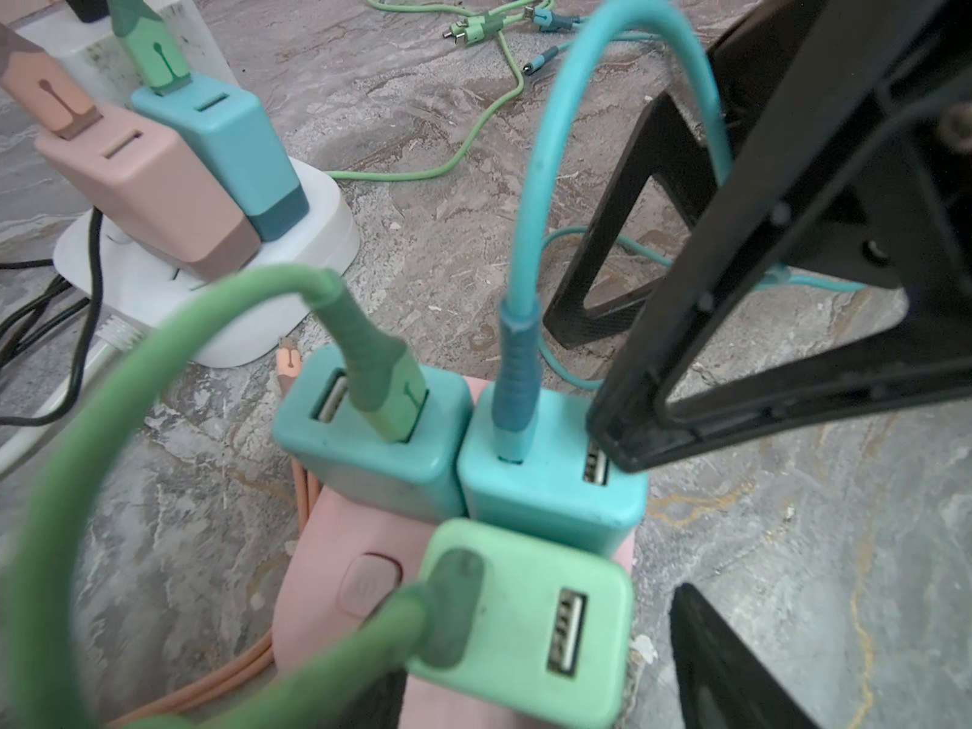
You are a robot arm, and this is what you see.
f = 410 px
**Assuming the lens faces south, is the teal plug at column 565, row 497 west or east of the green plug at column 140, row 28?**
West

**If the teal plug at column 565, row 497 were slid straight toward the green plug at column 140, row 28, would it move right or left across the image?**
Left

**Using a camera frame where z increases straight out from the lens, is the z value of the teal plug at column 565, row 497 larger than that of the green plug at column 140, row 28?**
No

**If the photo were rotated 90 degrees clockwise, which would be further right: the teal plug at column 565, row 497 or the green plug at column 140, row 28?**
The green plug

